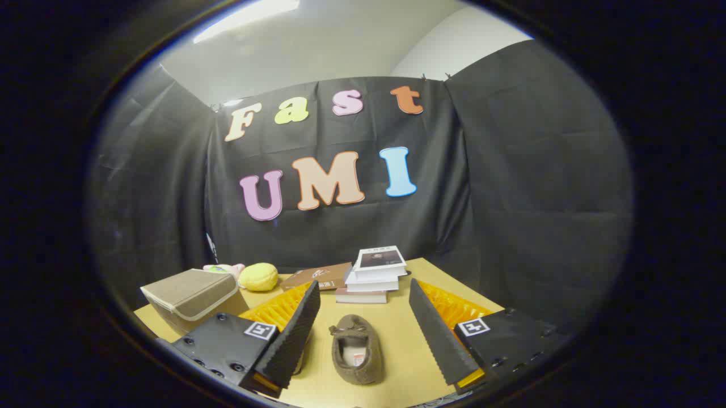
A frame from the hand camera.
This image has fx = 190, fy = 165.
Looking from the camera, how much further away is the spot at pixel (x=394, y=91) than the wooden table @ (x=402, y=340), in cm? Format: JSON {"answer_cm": 73.4}
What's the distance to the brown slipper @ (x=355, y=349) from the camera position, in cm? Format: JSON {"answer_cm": 25.7}
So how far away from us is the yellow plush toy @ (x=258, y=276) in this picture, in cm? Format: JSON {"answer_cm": 57.9}
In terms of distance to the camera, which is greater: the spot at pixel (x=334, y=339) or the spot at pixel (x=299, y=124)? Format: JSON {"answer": "spot at pixel (x=299, y=124)"}
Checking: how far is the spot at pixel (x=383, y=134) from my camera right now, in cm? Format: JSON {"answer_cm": 103.7}
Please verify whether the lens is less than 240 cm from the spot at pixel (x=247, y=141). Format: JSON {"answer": true}
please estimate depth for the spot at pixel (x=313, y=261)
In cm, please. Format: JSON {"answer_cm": 101.7}
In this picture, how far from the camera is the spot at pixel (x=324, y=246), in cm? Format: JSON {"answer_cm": 101.9}
